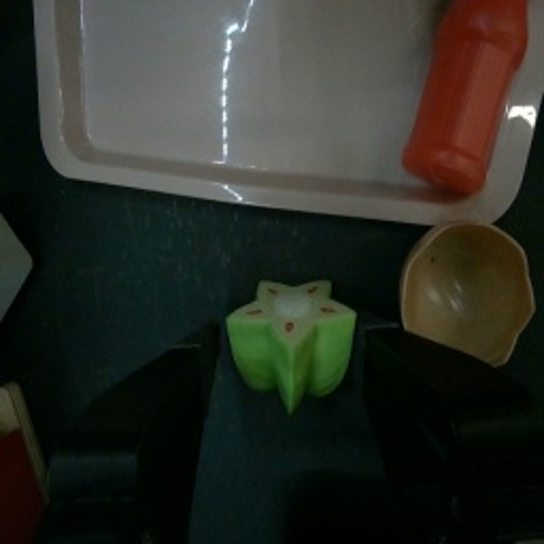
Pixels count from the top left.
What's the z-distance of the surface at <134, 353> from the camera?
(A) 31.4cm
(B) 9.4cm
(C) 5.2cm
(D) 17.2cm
(D) 17.2cm
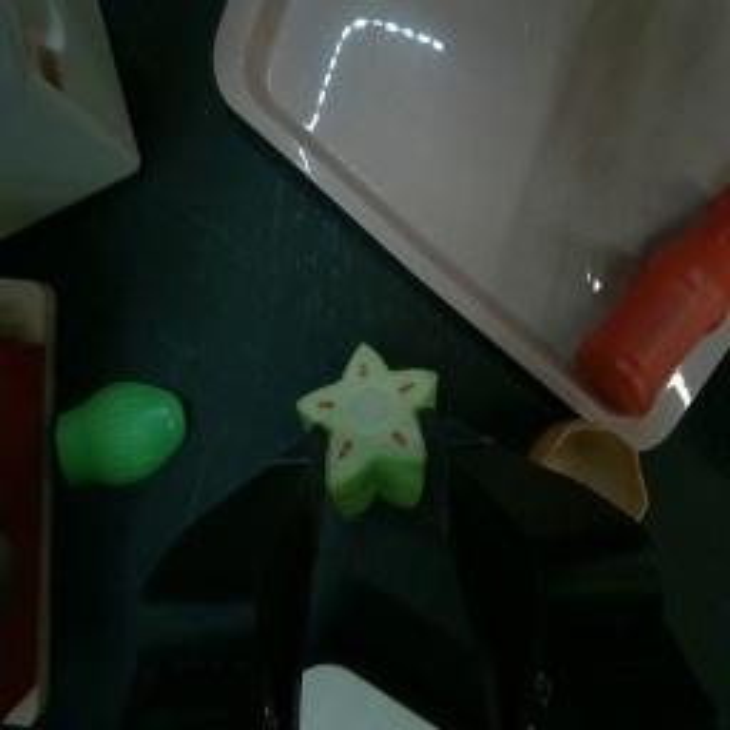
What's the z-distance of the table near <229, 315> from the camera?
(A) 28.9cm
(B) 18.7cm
(B) 18.7cm
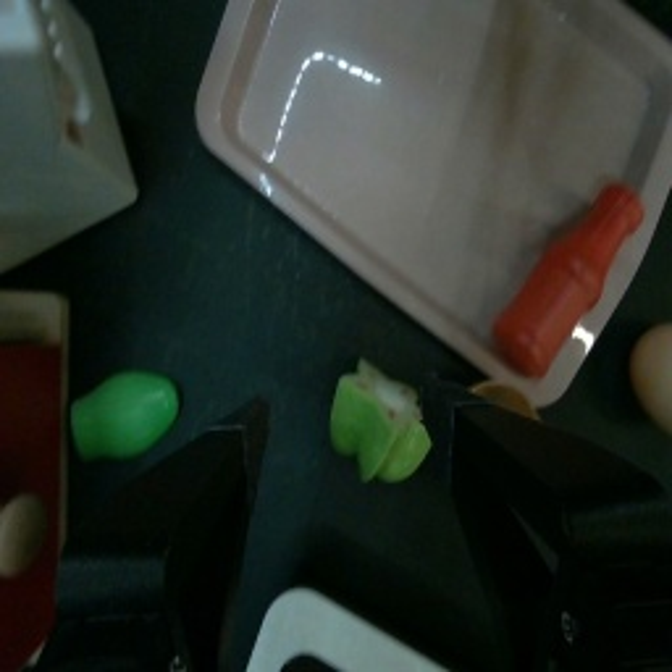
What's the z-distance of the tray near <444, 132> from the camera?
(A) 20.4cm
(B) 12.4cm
(A) 20.4cm
